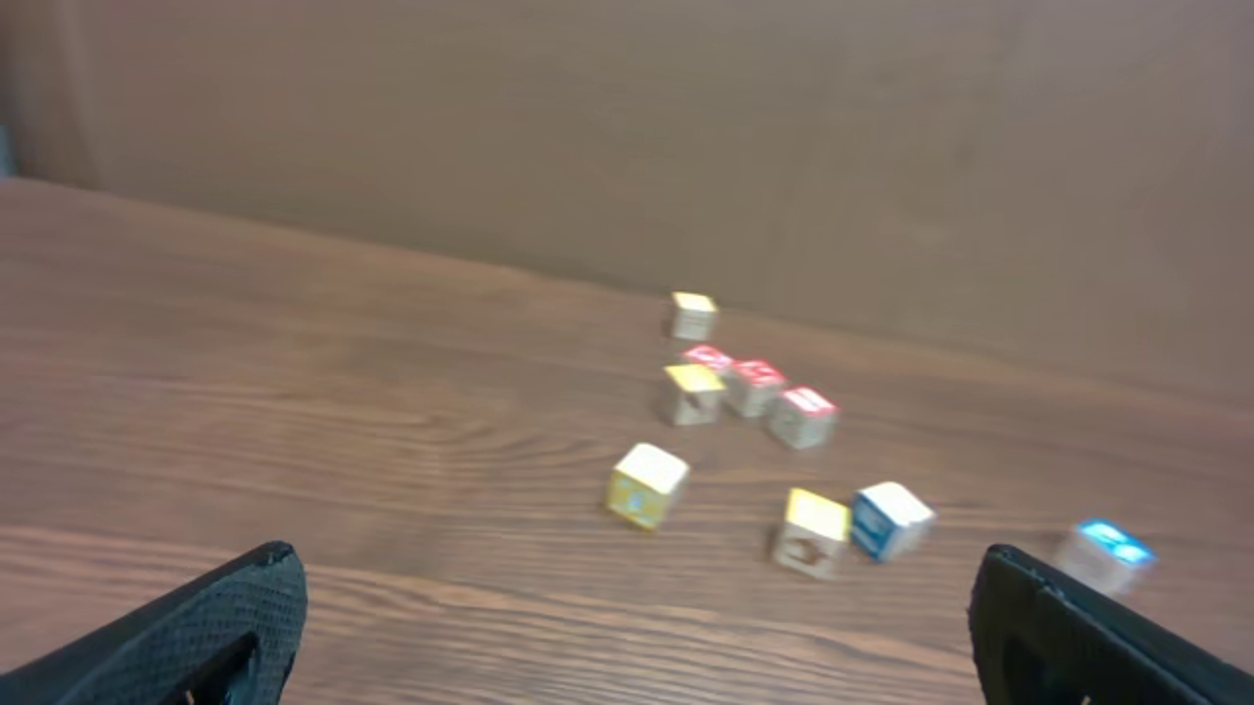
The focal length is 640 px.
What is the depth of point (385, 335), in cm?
45.9
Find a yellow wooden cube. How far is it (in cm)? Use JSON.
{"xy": [651, 472], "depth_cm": 34.1}
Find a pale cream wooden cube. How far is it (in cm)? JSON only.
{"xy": [812, 539], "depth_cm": 32.9}
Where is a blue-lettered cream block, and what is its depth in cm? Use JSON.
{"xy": [894, 517], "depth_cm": 34.9}
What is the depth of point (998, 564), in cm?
8.4
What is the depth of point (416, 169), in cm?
57.5
